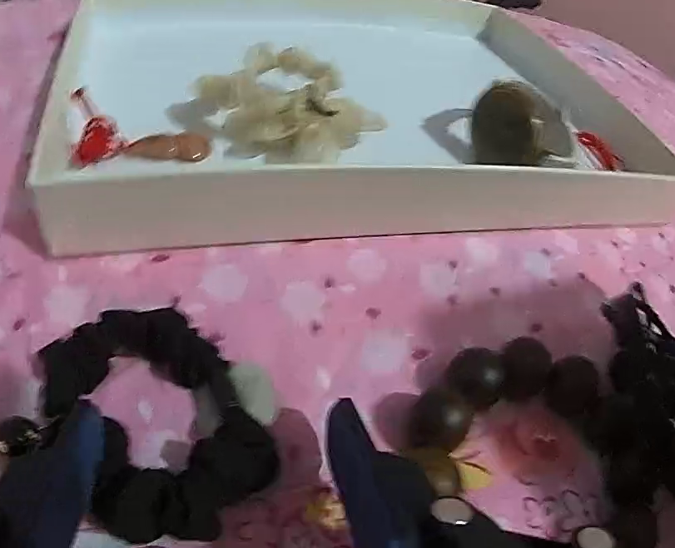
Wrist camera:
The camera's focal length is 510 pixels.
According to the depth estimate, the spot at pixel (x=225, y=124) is 23.1 cm from the camera.
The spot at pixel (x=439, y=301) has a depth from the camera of 18.0 cm.
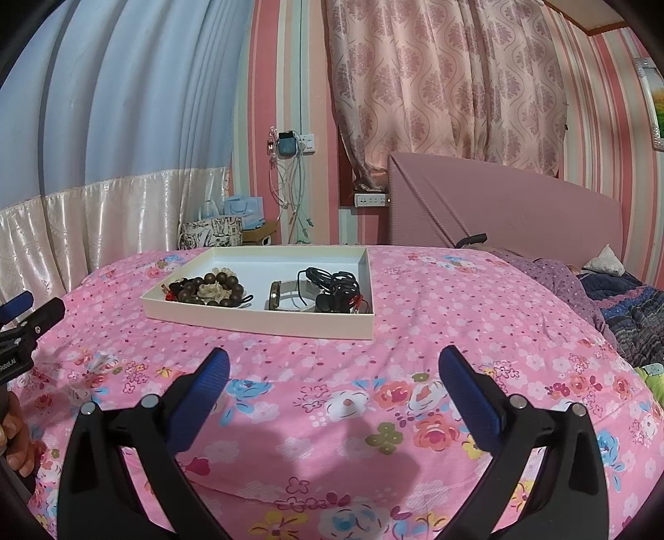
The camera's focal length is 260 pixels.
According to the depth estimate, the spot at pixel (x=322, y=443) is 15.4 cm from the camera.
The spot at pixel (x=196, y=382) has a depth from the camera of 7.7 cm.
